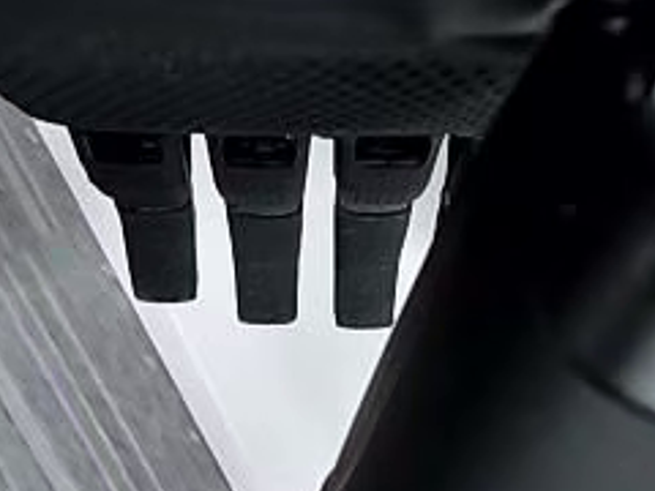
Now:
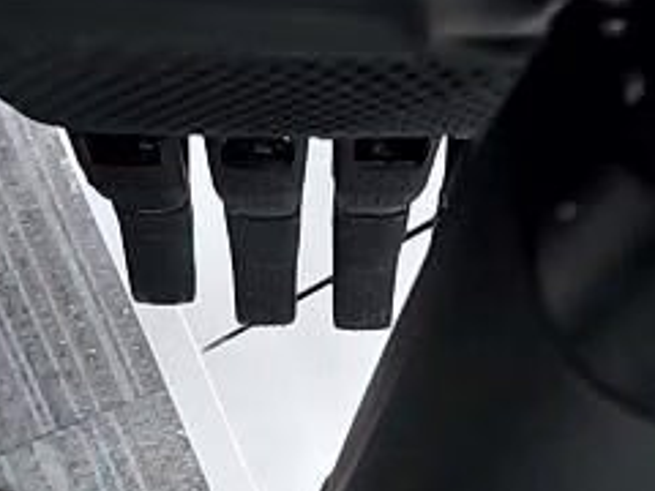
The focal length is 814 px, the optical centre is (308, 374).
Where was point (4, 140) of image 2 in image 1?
out of view
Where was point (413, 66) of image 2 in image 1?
on the gripper
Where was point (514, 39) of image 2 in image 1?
on the gripper
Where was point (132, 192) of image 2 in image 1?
on the gripper
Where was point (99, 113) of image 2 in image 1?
on the gripper
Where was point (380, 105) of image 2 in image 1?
on the gripper
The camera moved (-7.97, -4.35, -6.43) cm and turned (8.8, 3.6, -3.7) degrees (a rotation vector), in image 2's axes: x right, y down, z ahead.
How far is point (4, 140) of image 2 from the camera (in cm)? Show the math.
Same point in image 1: out of view, so can't triangulate
Depth by eye ≈ 62.5 cm
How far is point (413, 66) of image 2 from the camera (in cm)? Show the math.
Same point in image 1: it moves with the camera, so can't triangulate
Depth by eye ≈ 7.0 cm
